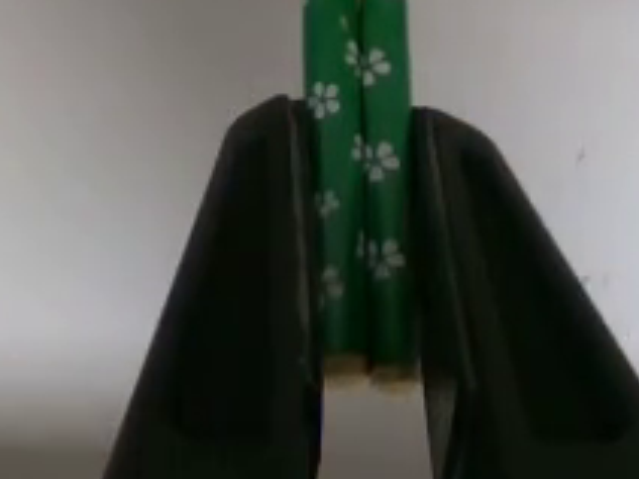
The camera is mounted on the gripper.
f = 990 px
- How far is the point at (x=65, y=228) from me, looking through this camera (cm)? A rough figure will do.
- Approximately 22 cm.
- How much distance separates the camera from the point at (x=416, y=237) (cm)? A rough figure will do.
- 11 cm or so.
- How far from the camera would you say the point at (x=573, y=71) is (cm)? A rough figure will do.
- Maybe 22 cm.
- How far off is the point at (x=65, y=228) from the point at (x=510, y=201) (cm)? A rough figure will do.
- I'd say 14 cm.
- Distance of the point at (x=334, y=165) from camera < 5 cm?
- No
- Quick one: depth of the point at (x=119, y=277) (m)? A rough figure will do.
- It's 0.22 m away.
